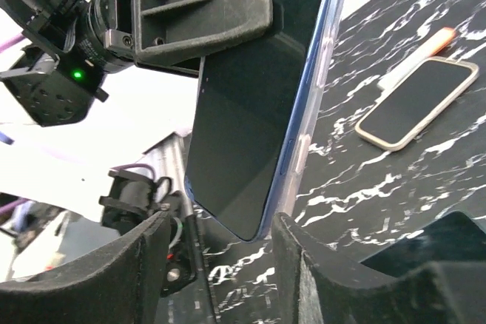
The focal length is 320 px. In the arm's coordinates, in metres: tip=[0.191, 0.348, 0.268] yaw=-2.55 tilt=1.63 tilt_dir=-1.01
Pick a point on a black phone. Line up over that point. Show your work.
Black phone: pixel (453, 240)
Going straight down, the gripper lands at: (243, 241)
Error right in the picture ≈ 0.113 m
Error up in the picture ≈ 0.078 m
Picture right, in the arm's axes = (cos(yaw), sin(yaw)) = (cos(-2.55), sin(-2.55)) = (-0.830, -0.558)
Picture up, in the arm's axes = (-sin(yaw), cos(yaw)) = (0.558, -0.830)
Move = error right * picture right + error up * picture up = 0.113 * (-0.830, -0.558) + 0.078 * (0.558, -0.830) = (-0.050, -0.128) m
Goal = tip + move = (0.191, 0.348) + (-0.050, -0.128) = (0.141, 0.220) m
Distance to move = sqrt((-0.050)^2 + (-0.128)^2) = 0.137 m
Lined up before moving (within 0.02 m)? 0.137 >= 0.02, so no
